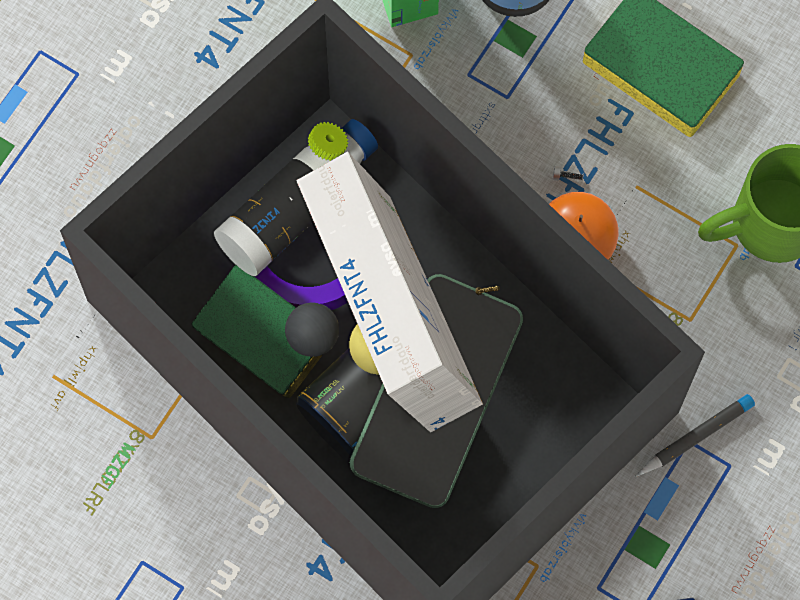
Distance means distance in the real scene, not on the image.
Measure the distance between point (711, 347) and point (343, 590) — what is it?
0.338 meters

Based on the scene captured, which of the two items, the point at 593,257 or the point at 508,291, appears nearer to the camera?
the point at 593,257

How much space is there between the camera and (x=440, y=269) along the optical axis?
1951 millimetres

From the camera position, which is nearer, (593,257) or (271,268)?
(593,257)

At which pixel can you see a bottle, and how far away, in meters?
(281, 207), 1.867 meters

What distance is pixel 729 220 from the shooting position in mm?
1899

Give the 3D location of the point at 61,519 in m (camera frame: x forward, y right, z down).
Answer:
(1.895, -0.253, 0.164)

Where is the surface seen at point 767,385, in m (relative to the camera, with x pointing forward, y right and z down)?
(1.928, 0.280, 0.065)

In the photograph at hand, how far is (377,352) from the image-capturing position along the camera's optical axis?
169.8 cm

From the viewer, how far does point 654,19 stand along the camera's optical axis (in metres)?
1.987

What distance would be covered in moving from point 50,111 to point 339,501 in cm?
45.4

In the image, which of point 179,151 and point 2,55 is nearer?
point 179,151

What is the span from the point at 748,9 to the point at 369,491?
496mm

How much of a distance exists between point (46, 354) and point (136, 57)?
0.827 ft

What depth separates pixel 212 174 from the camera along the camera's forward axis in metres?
1.909

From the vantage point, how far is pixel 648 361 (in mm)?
1838

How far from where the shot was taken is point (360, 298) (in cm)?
171.8

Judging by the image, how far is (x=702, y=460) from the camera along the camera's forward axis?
191.0cm

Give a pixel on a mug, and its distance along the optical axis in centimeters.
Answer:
[765, 208], 196.5 centimeters
